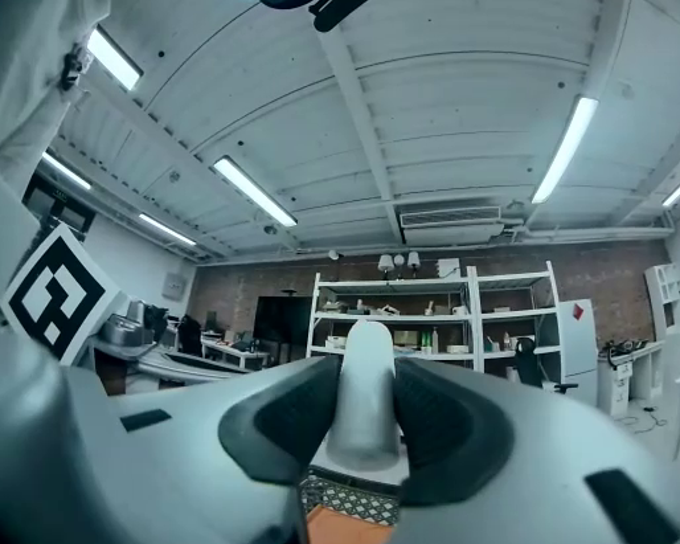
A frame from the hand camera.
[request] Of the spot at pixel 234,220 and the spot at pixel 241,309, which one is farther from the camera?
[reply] the spot at pixel 241,309
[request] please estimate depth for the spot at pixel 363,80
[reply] 1.11 m
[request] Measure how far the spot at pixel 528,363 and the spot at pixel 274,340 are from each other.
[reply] 3.23 m
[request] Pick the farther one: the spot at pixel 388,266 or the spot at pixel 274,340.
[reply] the spot at pixel 274,340
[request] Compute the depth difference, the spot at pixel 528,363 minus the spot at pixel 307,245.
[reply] -2.66 m
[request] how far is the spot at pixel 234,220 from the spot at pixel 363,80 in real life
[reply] 3.03 m
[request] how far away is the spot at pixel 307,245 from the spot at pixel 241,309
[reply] 1.93 m
